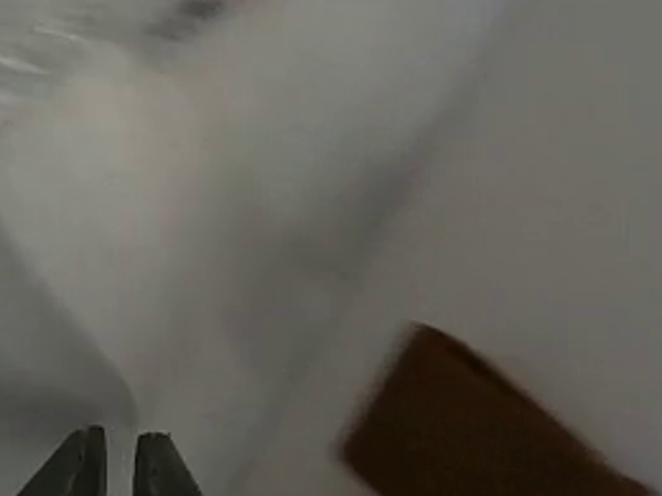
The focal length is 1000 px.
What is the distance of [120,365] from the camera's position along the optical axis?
144 mm

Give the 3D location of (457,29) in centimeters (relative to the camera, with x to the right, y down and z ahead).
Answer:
(1.7, -3.0, 14.7)

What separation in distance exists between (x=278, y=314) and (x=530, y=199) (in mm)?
41

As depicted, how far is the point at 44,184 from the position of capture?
0.128 metres

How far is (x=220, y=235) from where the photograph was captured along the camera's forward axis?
0.469 ft

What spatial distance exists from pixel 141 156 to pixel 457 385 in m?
0.050

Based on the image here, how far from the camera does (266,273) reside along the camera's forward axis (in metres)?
0.149

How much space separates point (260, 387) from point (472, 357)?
41 mm

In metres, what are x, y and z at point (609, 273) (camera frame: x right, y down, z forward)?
(0.032, 0.003, 0.123)

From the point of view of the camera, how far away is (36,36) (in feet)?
0.376

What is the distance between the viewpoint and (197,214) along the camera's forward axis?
14.0 centimetres

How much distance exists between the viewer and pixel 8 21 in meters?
0.112

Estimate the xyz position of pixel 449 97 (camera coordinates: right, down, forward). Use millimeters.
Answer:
(16, -21, 151)

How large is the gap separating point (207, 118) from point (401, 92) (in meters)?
0.029

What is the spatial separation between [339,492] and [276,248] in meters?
0.038

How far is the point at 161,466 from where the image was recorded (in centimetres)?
12.6

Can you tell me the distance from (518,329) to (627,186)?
21 millimetres

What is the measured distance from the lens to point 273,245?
148mm
